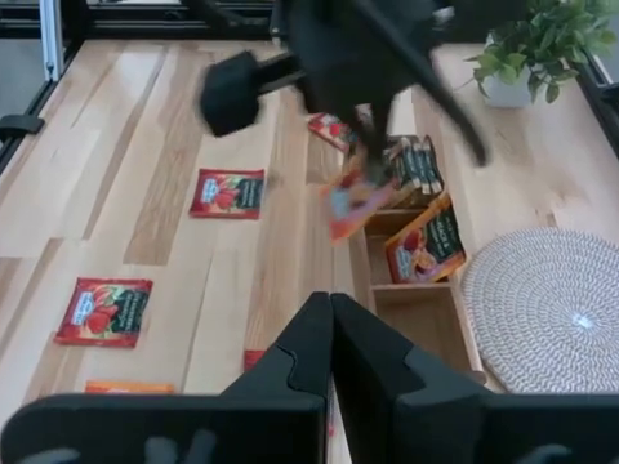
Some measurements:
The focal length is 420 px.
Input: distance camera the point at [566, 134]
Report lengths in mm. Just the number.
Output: 520
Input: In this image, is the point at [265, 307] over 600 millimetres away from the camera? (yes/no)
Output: No.
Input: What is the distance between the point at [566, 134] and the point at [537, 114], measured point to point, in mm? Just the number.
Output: 45
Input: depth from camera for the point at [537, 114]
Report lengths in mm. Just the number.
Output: 542
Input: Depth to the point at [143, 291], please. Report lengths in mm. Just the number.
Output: 386
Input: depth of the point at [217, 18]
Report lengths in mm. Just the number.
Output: 610
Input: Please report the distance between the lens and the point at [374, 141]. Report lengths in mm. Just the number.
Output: 285
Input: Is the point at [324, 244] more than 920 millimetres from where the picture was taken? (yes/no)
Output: No.
